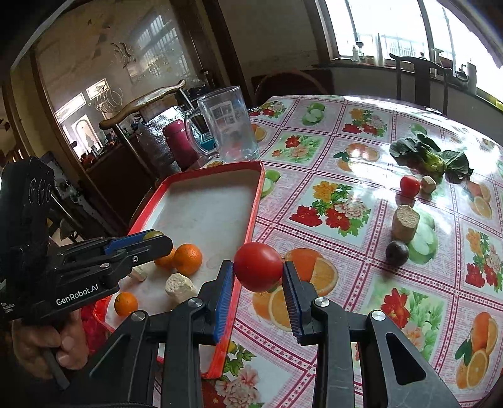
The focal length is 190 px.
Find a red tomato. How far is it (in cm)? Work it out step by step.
Position in the image: (257, 262)
Edges: (239, 247), (274, 283)
Apparent size = sqrt((274 - 239)^2 + (283 - 247)^2) = 50 px
Physical size: about 3.1 cm
Depth = focal length * physical size / apparent size = 190 * 3.1 / 50 = 11.8 cm
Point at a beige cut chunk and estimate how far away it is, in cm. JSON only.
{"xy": [406, 218], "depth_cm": 16.5}
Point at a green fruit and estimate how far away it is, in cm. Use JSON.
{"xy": [273, 174], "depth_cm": 32.2}
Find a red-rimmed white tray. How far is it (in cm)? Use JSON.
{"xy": [208, 207], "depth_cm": 30.1}
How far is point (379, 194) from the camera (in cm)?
23.0
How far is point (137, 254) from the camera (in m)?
0.128
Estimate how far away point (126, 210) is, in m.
1.053
